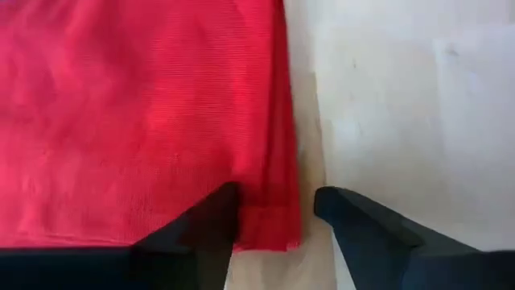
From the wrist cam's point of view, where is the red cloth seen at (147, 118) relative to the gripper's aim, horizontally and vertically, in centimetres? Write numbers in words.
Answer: left six centimetres / up three centimetres
